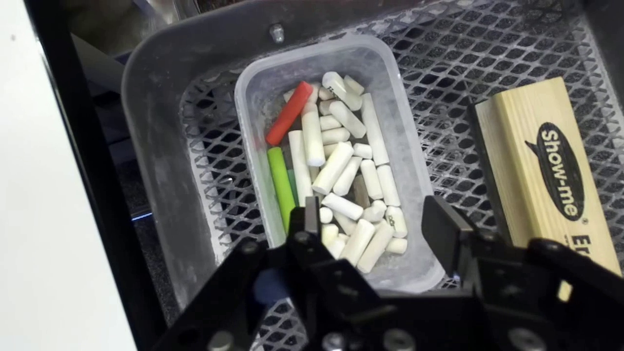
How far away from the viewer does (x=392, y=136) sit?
0.206m

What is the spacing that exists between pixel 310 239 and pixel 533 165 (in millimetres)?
144

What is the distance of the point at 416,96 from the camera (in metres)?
0.227

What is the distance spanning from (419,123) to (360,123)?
1.78 inches

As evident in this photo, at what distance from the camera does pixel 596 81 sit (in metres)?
0.222

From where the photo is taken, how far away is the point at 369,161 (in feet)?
0.709

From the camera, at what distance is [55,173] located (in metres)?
0.141

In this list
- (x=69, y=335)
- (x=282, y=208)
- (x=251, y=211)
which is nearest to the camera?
(x=69, y=335)

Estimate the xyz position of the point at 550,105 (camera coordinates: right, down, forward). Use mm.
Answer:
(137, -39, 188)

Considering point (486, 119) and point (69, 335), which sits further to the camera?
point (486, 119)

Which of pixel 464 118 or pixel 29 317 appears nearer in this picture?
pixel 29 317

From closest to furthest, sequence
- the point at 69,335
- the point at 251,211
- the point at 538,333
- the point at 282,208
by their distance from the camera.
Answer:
the point at 538,333 → the point at 69,335 → the point at 282,208 → the point at 251,211

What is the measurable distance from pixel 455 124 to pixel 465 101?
0.056ft

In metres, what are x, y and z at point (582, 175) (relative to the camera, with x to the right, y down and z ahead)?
(0.153, 0.000, 0.185)

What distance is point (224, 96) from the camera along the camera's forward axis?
0.742ft

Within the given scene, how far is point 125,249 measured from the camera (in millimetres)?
148

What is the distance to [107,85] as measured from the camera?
45.8cm

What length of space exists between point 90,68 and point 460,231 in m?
0.451

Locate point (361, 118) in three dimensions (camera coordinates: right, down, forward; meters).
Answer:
(0.036, -0.037, 0.220)

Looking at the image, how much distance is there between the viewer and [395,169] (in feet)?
0.695

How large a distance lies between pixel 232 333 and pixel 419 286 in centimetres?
12.1

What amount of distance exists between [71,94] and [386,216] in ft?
0.592

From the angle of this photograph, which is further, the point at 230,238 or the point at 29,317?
the point at 230,238
